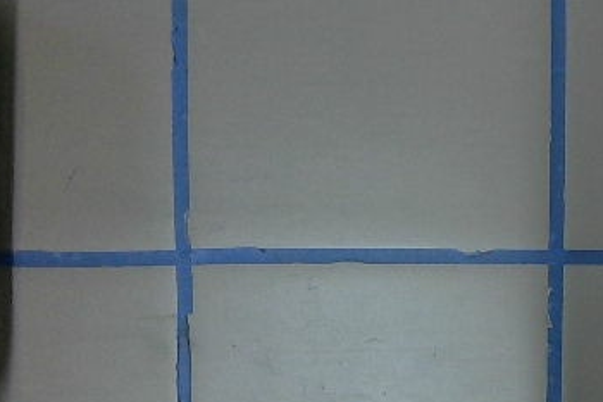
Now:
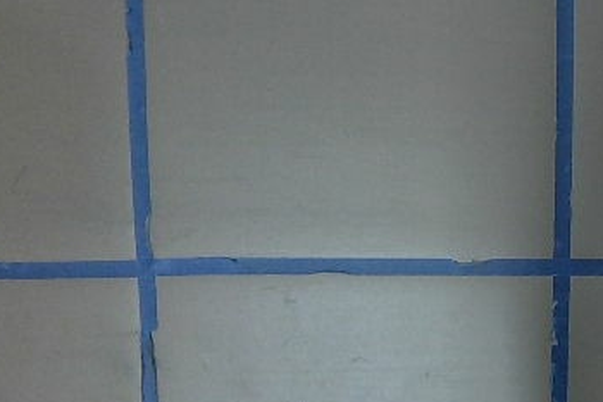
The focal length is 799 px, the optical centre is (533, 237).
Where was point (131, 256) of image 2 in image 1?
[171, 246]
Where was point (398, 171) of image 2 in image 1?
[410, 170]
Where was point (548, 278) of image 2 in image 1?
[544, 267]
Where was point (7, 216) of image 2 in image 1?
[62, 210]
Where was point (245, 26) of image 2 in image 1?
[276, 43]
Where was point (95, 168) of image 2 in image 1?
[141, 167]
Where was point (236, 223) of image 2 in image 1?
[265, 217]
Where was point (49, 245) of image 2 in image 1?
[98, 237]
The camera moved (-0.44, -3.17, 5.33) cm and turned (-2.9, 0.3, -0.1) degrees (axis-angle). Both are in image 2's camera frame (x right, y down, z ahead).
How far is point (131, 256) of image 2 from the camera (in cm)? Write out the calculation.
Match in image 1: (171, 246)
Lens distortion: small
Without the rotation = (171, 246) rotated by (2.9, -0.3, 0.1) degrees = (166, 205)
Shift in y = 205 − 256 = -51 px
Pixels from centre = 205 − 237 = -32 px
Depth = (focal length × move down − pixels from centre × move ahead) ÷ shift = (799 × (-3.17) − (-32) × 5.33) ÷ (-51) = (-2532.83 − (-170.56)) ÷ (-51) = -2362.27 ÷ (-51) = 46.3 cm
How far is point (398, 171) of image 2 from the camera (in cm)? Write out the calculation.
Match in image 1: (410, 170)
Lens distortion: small
Without the rotation = (410, 170) rotated by (2.9, -0.3, 0.1) degrees = (405, 129)
Shift in y = 129 − 171 = -42 px
Pixels from centre = 129 − 237 = -108 px
Depth = (focal length × move down − pixels from centre × move ahead) ÷ shift = (799 × (-3.17) − (-108) × 5.33) ÷ (-42) = (-2532.83 − (-575.64)) ÷ (-42) = -1957.19 ÷ (-42) = 46.6 cm
